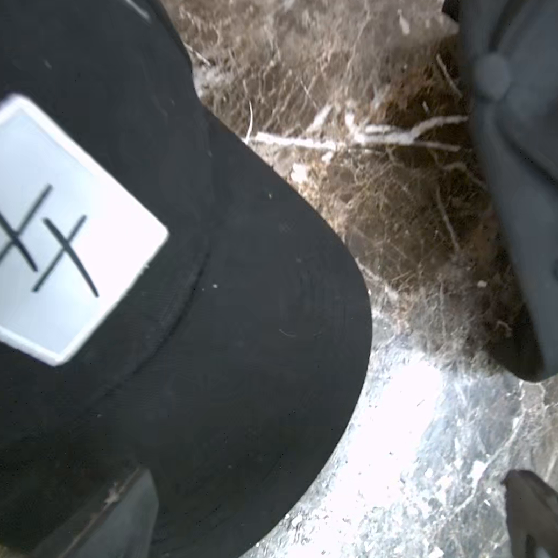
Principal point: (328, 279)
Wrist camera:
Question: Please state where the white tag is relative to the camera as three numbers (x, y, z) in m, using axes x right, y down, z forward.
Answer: [-0.086, -0.011, 0.099]

